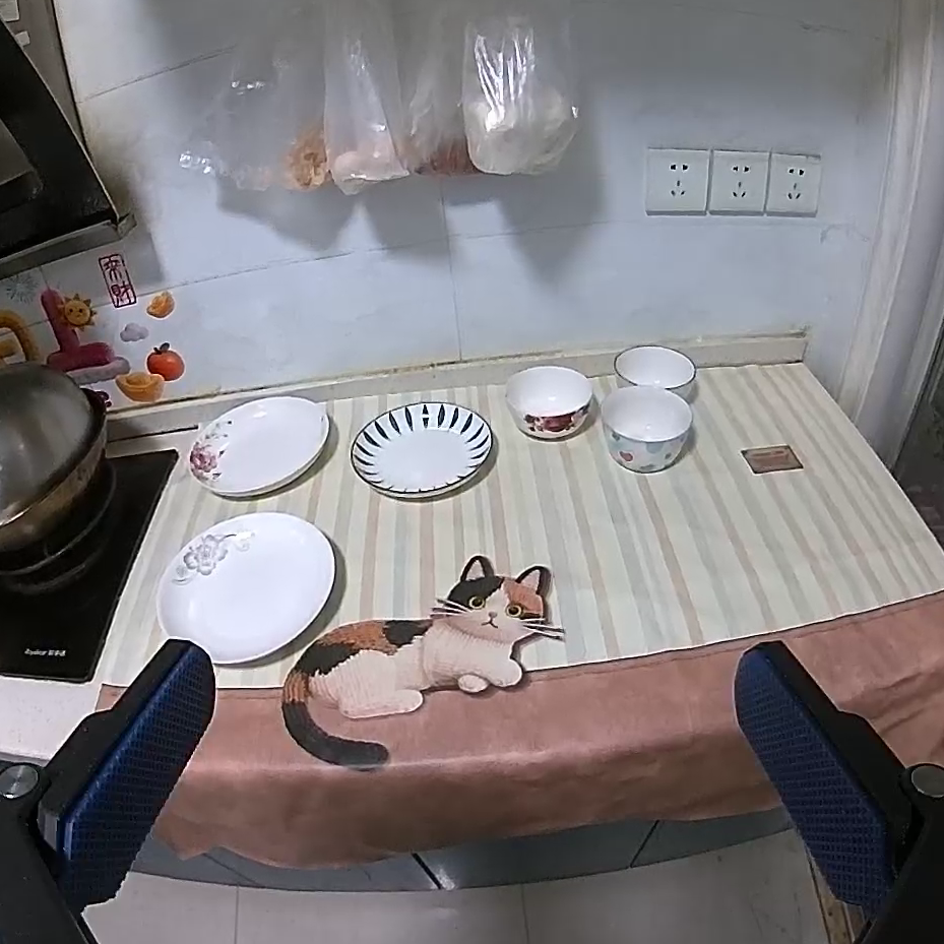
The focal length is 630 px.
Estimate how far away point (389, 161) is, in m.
0.591
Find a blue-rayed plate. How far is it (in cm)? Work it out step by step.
Location: (421, 449)
Endpoints: (351, 450), (495, 450)
Size in pixels = 495 - 351 = 144 px
Real size ≈ 18.6 cm
Distance from the camera = focal length * real size / size in pixels = 630 * 18.6 / 144 = 81.4 cm
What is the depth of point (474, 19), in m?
0.516
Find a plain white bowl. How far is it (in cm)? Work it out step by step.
Location: (654, 370)
Endpoints: (615, 360), (697, 379)
Size in pixels = sqrt((697 - 615)^2 + (379 - 360)^2) = 84 px
Real size ≈ 11.4 cm
Distance from the camera = focal length * real size / size in pixels = 630 * 11.4 / 84 = 85.5 cm
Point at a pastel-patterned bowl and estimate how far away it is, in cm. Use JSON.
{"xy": [646, 428], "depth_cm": 73.5}
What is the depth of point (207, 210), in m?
0.710
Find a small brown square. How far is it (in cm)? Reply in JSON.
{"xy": [769, 458], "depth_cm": 74.0}
